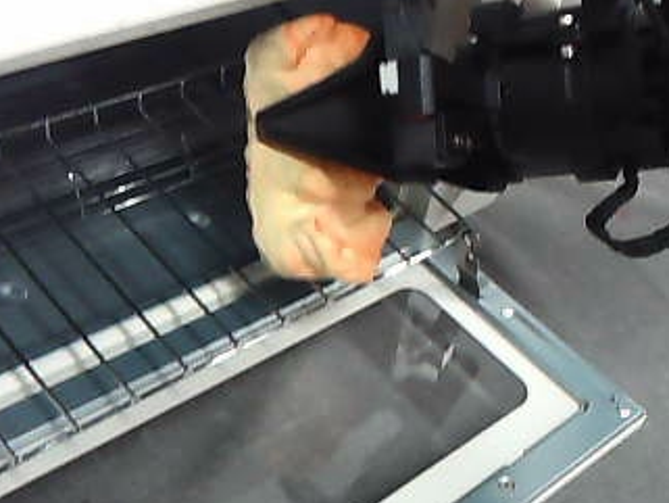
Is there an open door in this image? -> yes
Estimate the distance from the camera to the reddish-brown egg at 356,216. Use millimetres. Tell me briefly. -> I don't see any reddish-brown egg in this image.
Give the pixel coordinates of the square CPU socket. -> I don't see a square CPU socket.
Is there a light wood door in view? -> no
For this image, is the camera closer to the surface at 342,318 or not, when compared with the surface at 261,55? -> no
